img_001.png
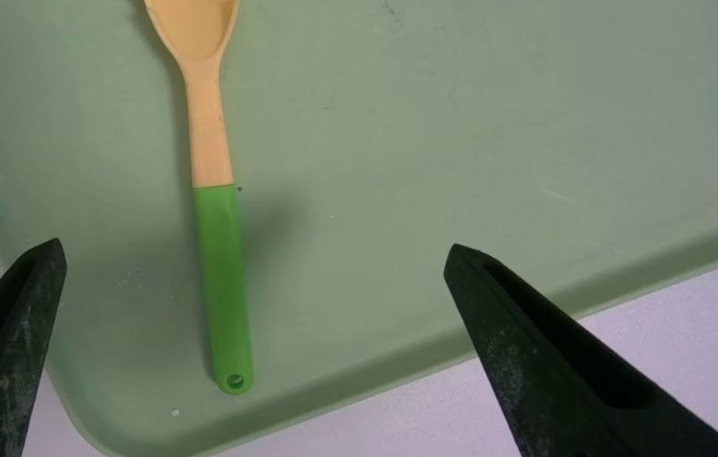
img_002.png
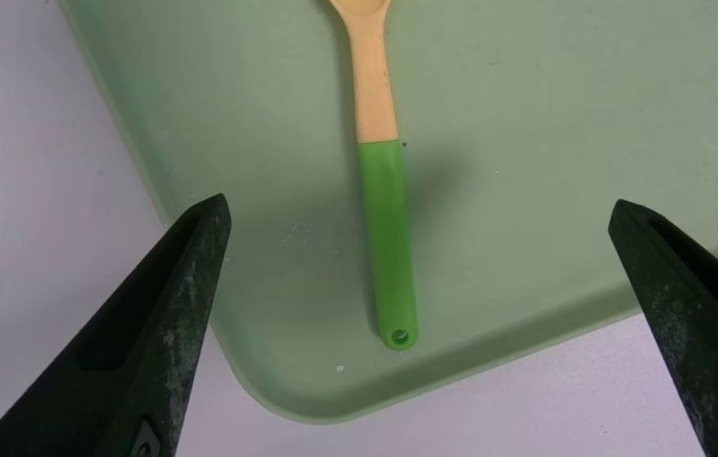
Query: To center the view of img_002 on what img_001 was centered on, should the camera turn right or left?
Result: right
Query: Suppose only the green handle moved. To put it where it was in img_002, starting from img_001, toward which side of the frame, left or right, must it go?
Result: right
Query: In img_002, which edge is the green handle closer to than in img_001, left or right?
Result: right
